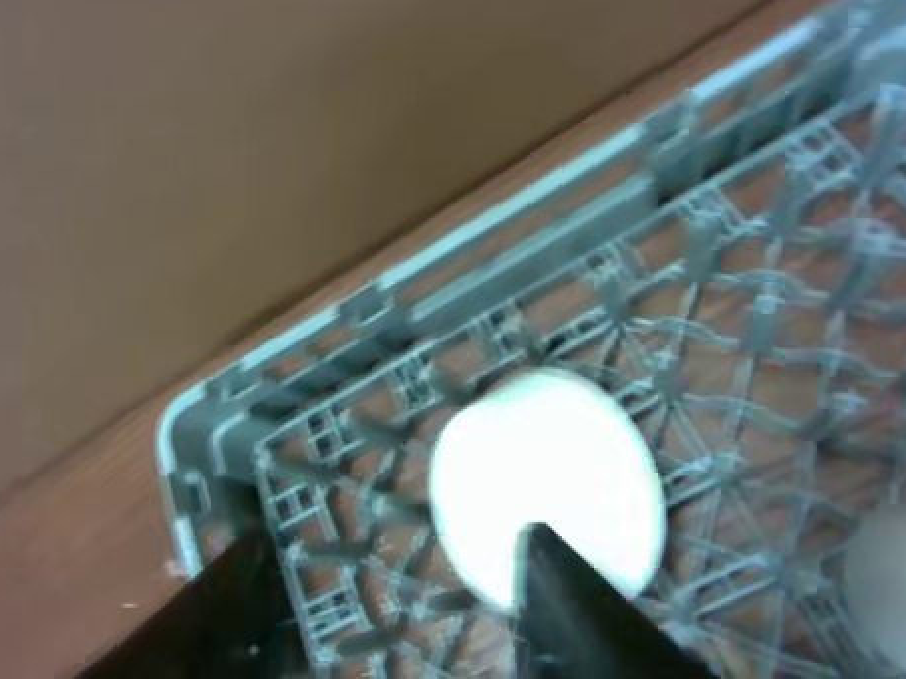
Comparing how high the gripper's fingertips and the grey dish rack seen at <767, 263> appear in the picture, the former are lower.
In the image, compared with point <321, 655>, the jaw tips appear higher.
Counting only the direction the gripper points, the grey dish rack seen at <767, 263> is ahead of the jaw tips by 11 in.
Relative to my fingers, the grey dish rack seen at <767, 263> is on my right.
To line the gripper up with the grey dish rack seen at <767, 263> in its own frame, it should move 8 in right and 2 in down.
